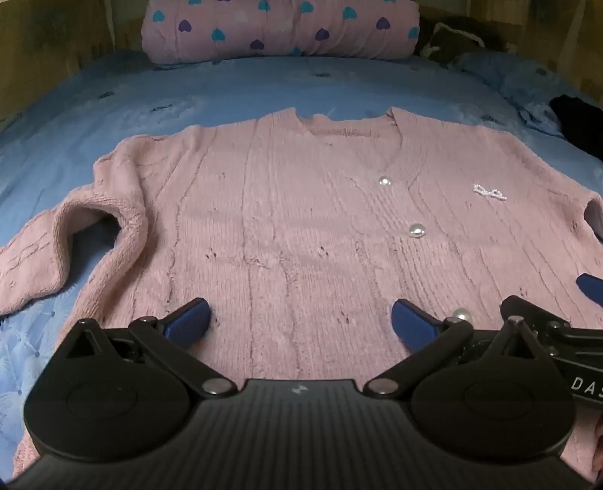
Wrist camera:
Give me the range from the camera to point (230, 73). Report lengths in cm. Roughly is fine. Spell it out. fifty-eight centimetres
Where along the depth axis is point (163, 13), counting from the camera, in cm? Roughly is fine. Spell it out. fifty-six centimetres
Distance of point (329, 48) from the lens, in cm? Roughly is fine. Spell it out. seventy centimetres
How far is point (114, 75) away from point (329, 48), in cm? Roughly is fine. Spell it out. eighty-one centimetres
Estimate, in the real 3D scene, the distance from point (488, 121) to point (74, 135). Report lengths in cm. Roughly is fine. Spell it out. seventy-six centimetres
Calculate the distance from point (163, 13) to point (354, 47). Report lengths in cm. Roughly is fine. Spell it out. fifty-nine centimetres
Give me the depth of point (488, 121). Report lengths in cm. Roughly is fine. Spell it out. thirty-nine centimetres
